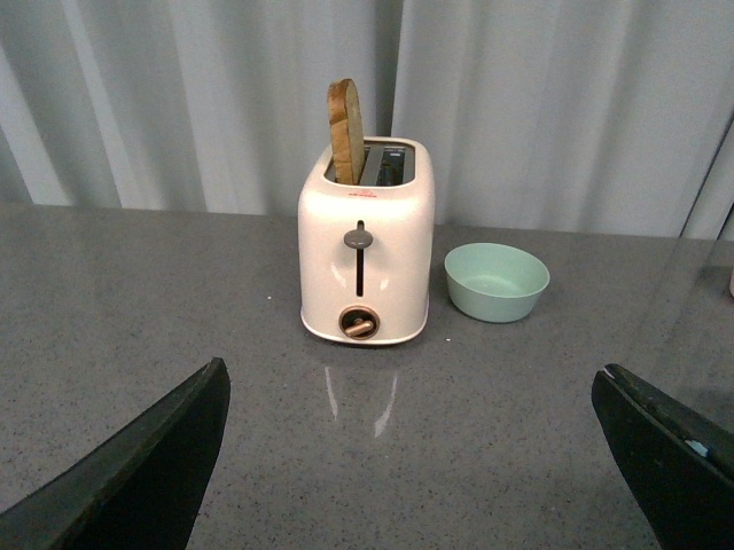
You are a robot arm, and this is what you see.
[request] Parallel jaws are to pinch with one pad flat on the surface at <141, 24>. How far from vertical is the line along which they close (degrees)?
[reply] 82 degrees
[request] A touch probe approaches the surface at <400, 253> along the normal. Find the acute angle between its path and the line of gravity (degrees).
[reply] 90 degrees
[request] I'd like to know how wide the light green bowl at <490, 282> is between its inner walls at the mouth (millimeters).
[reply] 117 mm
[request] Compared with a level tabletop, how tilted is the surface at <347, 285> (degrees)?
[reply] 90 degrees
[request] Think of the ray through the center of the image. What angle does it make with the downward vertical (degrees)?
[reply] 59 degrees
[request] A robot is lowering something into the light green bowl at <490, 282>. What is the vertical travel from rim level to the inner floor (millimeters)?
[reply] 42 mm
